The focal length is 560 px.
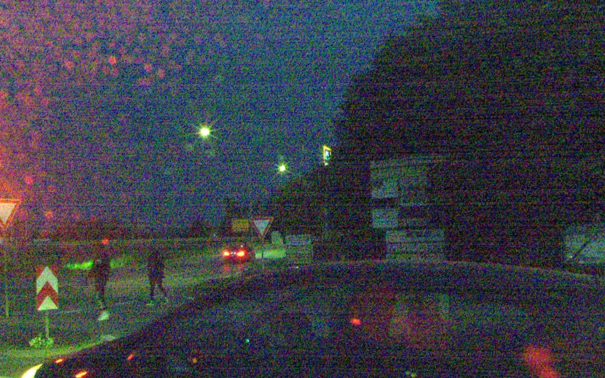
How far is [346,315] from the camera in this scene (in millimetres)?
2683

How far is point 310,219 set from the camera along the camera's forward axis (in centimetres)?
5566

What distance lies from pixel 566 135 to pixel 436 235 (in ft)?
20.3

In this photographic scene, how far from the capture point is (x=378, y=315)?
2440mm

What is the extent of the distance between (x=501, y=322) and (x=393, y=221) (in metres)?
24.1

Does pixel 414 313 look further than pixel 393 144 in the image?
No

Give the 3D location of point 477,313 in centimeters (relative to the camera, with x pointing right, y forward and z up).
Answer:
(66, 221, -46)

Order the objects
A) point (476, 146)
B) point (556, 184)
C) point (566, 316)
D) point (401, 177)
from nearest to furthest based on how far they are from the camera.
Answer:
point (566, 316), point (556, 184), point (476, 146), point (401, 177)

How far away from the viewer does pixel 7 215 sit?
12753 mm

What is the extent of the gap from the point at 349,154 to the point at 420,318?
25197mm

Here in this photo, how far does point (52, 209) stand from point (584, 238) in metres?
17.6

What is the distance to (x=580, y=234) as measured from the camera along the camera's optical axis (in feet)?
68.5

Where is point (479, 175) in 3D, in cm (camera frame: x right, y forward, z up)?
(623, 2138, 40)

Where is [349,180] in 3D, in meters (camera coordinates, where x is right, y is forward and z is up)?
(2.15, 27.35, 0.34)

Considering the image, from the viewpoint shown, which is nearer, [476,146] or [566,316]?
[566,316]

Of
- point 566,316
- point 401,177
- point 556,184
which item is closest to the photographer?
point 566,316

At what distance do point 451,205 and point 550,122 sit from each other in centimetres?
476

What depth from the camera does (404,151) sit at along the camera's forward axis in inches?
1046

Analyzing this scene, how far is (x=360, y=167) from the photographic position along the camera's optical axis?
26.6m

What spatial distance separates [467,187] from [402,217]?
614 centimetres

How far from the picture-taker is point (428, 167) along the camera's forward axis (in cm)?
2587

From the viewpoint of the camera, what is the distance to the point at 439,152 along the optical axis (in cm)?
2362

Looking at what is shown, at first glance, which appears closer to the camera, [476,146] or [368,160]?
[476,146]
